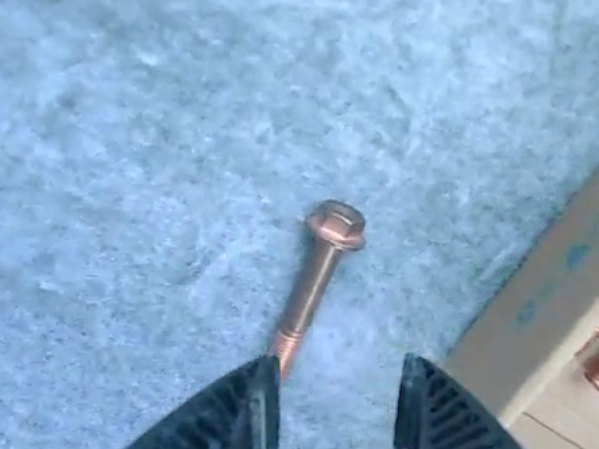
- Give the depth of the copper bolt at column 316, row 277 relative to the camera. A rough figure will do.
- 198 mm
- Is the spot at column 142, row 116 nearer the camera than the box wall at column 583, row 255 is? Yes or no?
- No
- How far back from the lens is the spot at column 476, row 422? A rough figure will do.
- 103 mm
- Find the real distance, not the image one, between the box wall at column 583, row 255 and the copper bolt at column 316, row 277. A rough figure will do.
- 81 mm
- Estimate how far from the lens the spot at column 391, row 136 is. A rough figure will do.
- 194 mm
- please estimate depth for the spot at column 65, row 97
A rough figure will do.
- 196 mm
